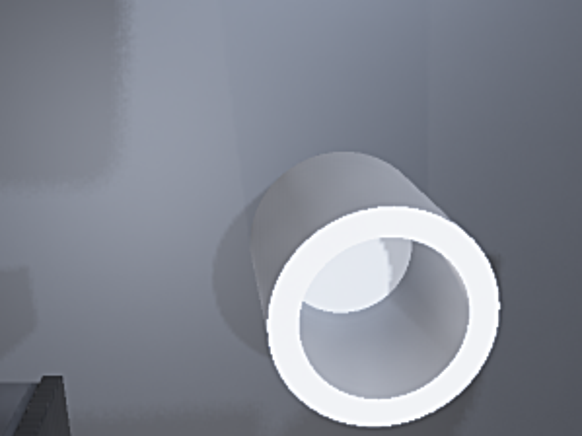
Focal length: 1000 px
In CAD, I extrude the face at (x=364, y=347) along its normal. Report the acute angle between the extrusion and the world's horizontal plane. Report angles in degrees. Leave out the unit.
1

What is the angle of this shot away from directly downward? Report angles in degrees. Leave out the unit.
18

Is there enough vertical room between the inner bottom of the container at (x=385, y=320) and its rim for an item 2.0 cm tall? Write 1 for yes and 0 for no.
1

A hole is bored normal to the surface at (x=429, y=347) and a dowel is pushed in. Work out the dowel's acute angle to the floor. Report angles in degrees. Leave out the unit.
1

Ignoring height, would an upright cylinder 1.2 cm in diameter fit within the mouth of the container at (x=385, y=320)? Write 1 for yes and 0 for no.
1

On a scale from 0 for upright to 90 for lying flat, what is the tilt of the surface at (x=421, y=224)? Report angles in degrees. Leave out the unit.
89

